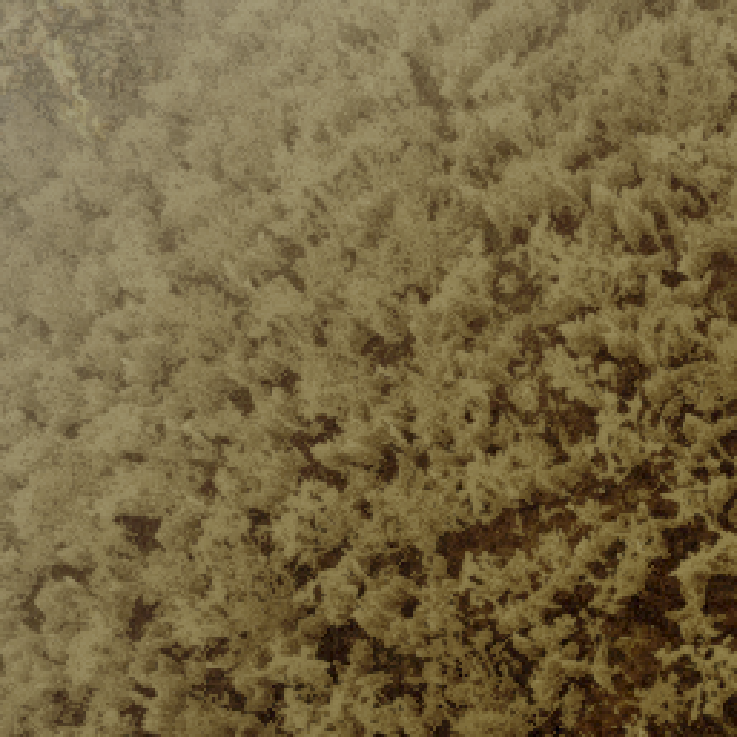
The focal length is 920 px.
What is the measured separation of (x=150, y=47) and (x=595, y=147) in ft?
18.2

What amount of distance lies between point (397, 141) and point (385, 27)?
1813 millimetres

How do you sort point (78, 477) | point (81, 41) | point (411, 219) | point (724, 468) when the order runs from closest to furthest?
1. point (724, 468)
2. point (411, 219)
3. point (78, 477)
4. point (81, 41)

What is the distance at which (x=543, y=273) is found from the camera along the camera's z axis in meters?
6.81

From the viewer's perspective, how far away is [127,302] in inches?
341

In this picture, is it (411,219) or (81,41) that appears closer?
(411,219)

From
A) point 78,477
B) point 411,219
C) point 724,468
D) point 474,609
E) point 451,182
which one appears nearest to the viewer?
point 724,468

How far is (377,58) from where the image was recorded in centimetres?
871

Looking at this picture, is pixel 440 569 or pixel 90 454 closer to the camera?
pixel 440 569

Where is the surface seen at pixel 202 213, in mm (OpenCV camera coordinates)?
(-1491, -1413, 8980)

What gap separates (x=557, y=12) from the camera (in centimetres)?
823

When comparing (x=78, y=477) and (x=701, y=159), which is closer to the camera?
(x=701, y=159)

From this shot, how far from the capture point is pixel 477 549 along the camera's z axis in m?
6.26

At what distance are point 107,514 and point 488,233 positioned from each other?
3.82 metres

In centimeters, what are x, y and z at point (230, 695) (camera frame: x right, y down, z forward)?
(-98, 243, 677)

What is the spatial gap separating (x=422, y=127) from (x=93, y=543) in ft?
14.6

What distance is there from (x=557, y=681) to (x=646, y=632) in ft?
2.07

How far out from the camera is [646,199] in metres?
6.58

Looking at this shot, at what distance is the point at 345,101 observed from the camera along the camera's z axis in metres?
8.77

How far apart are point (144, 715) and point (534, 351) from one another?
385cm

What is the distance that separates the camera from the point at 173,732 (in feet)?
21.9

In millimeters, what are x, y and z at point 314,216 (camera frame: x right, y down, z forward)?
(-443, -1361, 8654)

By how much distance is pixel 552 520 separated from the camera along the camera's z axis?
19.9 feet
